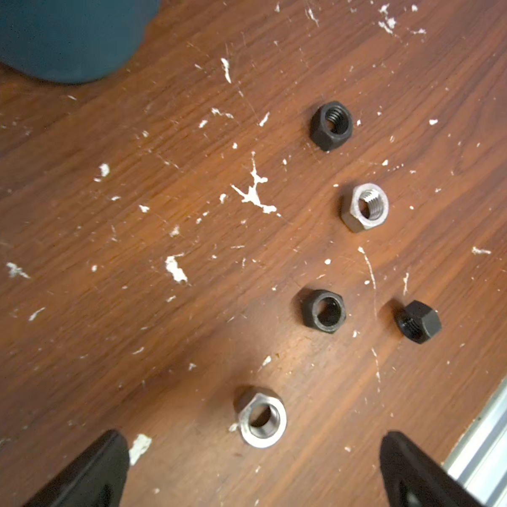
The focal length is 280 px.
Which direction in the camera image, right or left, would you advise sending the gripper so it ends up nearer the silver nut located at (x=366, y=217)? right
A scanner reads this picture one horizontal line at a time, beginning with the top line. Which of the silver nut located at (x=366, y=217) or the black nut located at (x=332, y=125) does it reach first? the black nut
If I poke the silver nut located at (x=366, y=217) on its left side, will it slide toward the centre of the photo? no
